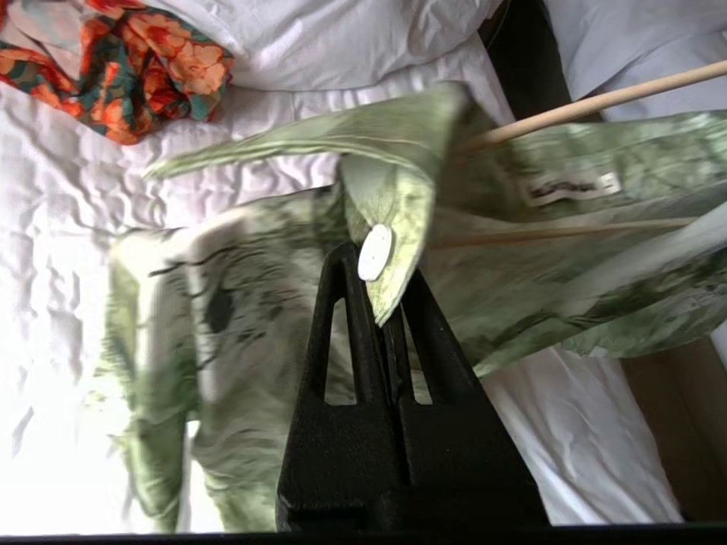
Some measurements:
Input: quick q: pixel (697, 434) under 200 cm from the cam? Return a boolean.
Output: True
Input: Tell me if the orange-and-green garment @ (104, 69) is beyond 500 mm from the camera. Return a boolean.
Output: True
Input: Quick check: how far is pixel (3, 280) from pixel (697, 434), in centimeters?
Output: 181.4 cm
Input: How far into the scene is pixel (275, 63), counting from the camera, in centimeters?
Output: 86.0 cm
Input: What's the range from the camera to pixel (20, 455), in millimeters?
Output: 531 mm
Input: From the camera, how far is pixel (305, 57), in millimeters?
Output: 869 mm
